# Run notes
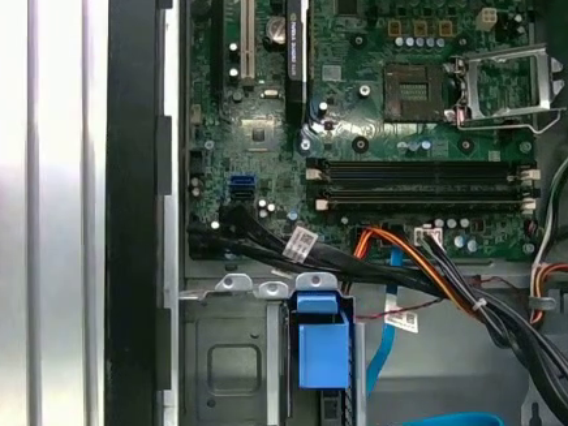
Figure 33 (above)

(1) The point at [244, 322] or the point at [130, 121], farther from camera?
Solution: the point at [244, 322]
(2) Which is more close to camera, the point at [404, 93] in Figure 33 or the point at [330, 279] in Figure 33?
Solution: the point at [330, 279] in Figure 33
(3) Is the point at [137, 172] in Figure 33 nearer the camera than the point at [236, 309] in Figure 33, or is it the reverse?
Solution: the point at [137, 172] in Figure 33
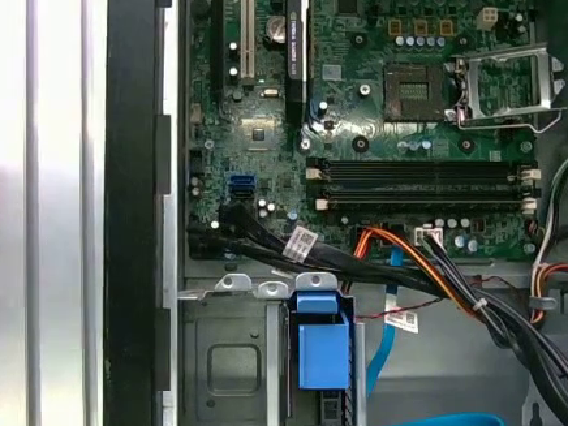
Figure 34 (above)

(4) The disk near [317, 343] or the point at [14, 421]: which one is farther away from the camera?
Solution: the point at [14, 421]
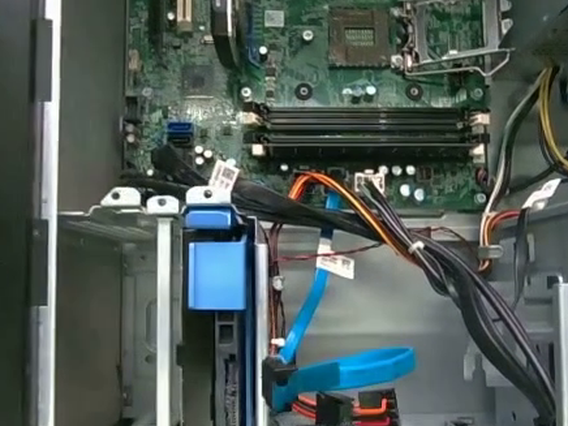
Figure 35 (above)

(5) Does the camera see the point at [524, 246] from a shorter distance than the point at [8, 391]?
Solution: no
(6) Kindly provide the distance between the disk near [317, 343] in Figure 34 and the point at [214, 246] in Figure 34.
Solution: around 0.148 meters
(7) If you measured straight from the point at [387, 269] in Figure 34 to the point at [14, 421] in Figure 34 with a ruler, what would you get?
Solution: around 0.280 meters
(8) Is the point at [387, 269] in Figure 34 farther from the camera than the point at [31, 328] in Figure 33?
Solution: no
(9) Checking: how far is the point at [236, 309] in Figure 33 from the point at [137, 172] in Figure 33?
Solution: around 0.184 meters
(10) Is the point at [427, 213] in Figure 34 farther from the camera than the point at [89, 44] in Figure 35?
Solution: yes
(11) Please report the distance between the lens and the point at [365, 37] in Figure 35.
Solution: around 0.359 meters
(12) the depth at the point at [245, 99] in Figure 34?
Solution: around 0.366 meters
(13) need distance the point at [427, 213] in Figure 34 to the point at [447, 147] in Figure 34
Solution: around 0.050 meters
